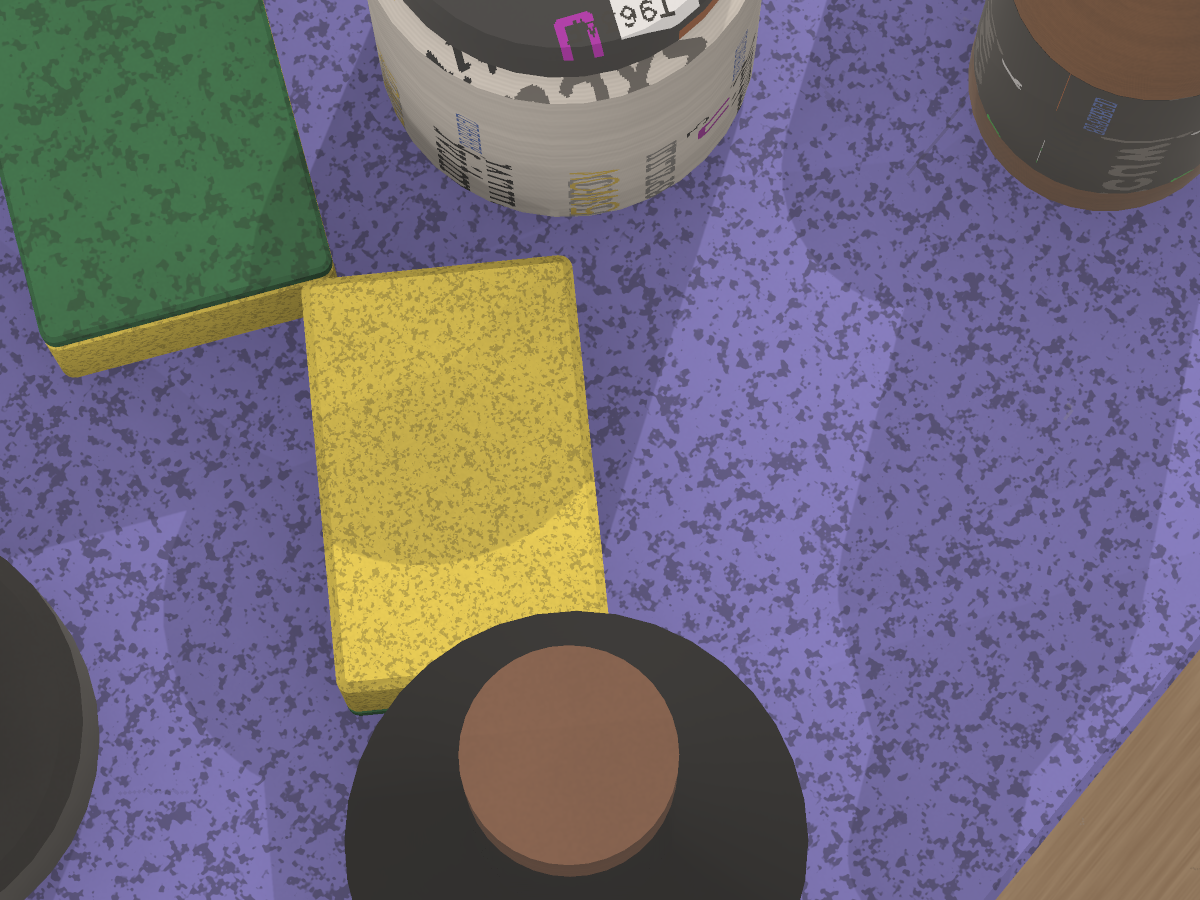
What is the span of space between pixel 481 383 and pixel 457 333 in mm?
12

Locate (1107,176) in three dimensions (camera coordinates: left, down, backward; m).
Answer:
(-0.106, -0.057, -0.845)

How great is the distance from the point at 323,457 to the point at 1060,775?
16.9 centimetres

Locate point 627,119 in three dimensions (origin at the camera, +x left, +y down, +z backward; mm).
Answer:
(-5, -66, -801)

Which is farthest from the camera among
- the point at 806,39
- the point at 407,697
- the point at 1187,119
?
the point at 806,39

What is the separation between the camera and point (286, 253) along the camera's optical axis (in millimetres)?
835

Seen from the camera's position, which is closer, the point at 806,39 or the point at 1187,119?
the point at 1187,119

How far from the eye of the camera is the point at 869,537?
0.860 m

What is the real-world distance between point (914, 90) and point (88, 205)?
0.596 ft

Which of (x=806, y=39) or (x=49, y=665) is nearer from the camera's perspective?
(x=49, y=665)

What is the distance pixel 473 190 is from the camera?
0.866 metres

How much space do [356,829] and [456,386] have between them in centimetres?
18.7

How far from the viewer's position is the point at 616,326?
0.869 metres

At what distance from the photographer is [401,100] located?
2.778ft

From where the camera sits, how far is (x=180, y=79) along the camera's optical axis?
842mm

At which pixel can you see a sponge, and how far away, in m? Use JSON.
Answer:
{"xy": [448, 461], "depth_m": 0.824}

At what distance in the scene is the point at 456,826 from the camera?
61.5 cm

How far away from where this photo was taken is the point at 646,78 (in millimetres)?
782
